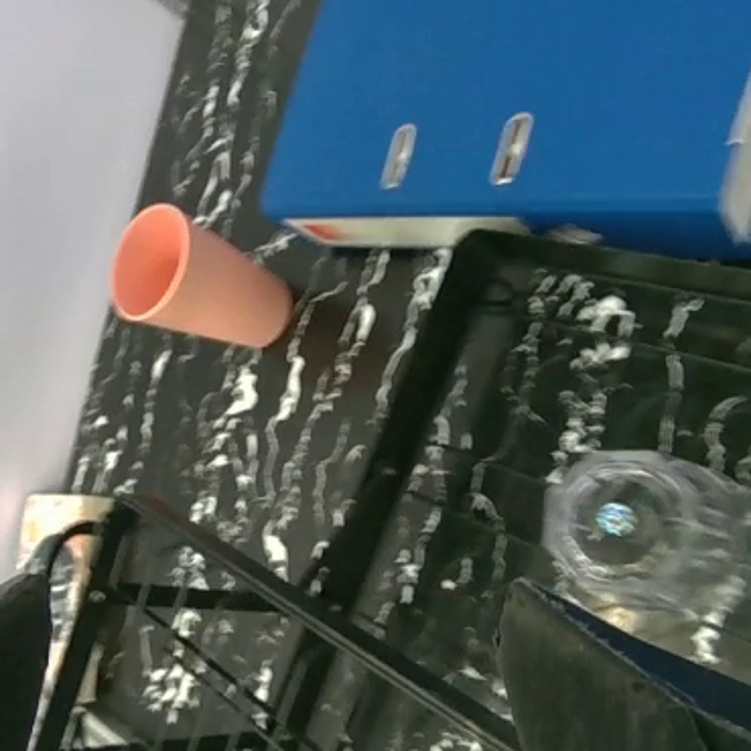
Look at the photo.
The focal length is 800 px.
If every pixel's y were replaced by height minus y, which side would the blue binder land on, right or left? Right.
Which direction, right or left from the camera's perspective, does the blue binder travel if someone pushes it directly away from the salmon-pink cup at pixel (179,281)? Right.
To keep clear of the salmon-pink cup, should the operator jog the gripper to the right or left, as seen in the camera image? Right.
